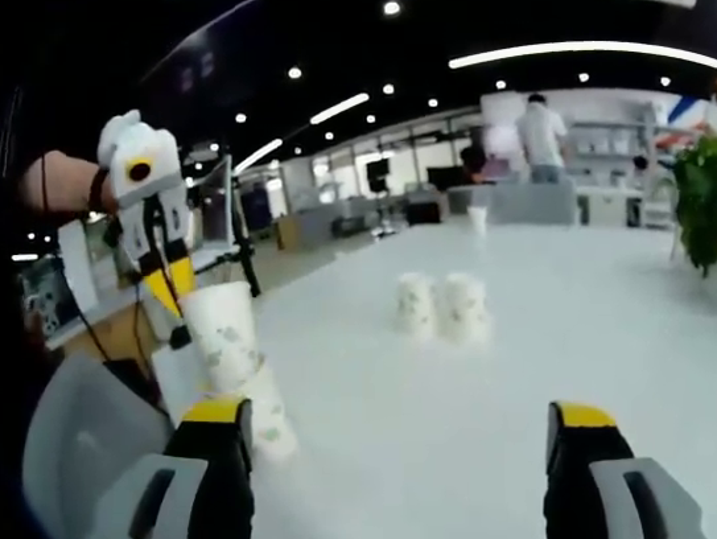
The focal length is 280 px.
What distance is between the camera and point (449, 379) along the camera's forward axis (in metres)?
0.288

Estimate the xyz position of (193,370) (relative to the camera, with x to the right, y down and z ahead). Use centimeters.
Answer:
(-30.5, 17.5, 42.1)

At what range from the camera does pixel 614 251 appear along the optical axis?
0.499 m

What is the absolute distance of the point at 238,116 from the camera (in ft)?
12.726

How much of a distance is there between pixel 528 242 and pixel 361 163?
5912 mm

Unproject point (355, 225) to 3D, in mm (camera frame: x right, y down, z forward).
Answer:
(-66, -966, 6099)

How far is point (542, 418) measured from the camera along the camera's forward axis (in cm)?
19.2

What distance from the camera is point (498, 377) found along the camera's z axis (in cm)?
26.6

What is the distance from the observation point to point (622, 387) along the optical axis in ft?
0.563

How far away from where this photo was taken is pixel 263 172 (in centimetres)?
599.9

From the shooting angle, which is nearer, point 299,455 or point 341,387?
point 299,455

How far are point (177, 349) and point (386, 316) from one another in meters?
0.470

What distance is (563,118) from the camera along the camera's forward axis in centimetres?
327.7

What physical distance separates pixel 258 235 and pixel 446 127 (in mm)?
4914

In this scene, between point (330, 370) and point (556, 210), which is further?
point (556, 210)

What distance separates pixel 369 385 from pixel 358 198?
239.36 inches

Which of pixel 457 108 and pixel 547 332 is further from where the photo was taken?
pixel 457 108

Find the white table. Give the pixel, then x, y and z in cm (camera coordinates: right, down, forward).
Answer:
(489, 460), at (10.2, 15.8, 17.3)

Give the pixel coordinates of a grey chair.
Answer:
(79, 449)
